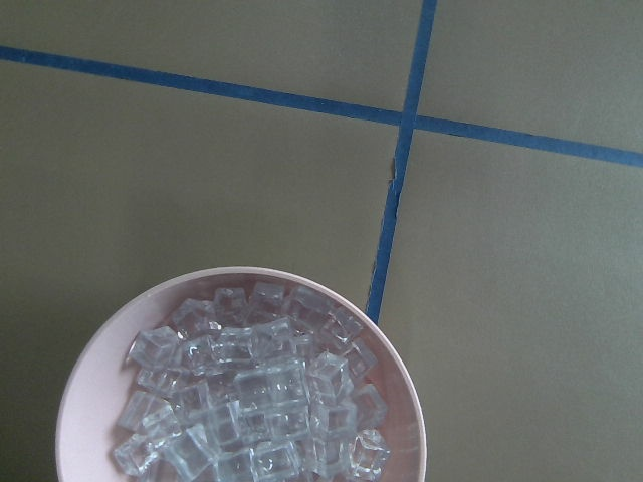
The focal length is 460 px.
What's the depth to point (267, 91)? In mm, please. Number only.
344
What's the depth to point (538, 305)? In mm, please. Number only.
345
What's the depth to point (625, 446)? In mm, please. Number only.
347
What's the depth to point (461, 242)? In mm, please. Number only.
345
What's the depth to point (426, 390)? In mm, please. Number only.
349
